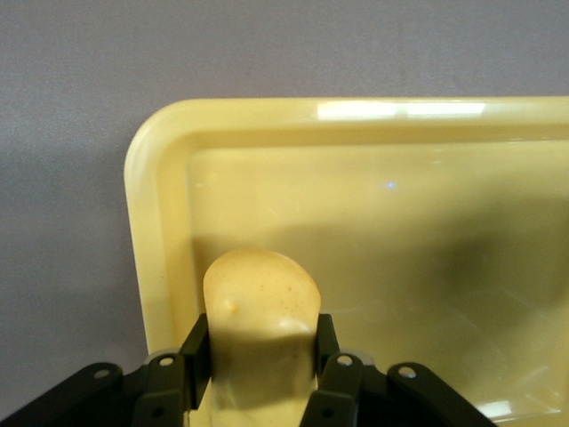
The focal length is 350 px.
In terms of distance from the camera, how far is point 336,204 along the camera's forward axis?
0.678 ft

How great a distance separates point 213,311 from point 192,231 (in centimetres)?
7.2

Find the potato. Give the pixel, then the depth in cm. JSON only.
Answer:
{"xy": [260, 311], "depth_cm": 13.2}

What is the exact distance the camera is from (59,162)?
179 millimetres

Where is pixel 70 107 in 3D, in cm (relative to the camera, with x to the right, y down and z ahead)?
(-11.0, -5.6, 17.4)

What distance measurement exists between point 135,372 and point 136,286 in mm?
92

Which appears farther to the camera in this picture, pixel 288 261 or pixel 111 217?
pixel 111 217

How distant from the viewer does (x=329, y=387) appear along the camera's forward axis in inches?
3.92

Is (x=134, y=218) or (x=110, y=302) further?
(x=110, y=302)

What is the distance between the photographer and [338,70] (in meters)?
0.190

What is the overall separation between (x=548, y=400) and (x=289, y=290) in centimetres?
25.8

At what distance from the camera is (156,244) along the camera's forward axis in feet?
0.590

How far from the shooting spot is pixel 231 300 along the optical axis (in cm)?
13.4

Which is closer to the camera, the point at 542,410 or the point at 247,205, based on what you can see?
the point at 247,205

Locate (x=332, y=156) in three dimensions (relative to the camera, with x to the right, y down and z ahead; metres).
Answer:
(0.026, -0.035, 0.200)

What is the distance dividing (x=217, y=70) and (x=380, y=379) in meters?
0.161

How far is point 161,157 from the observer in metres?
0.172

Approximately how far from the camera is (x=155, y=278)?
0.603 ft
